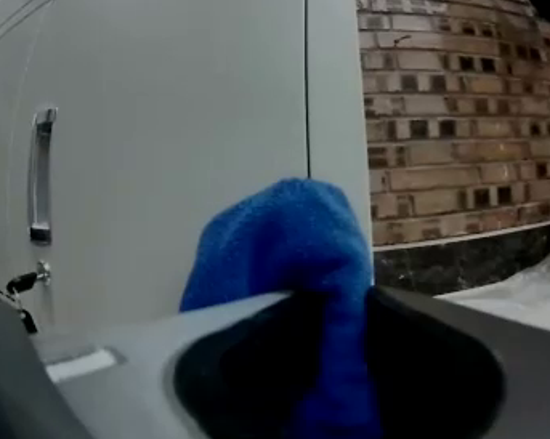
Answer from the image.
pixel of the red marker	No red marker in this image.
pixel of the blue cloth	[284, 273]
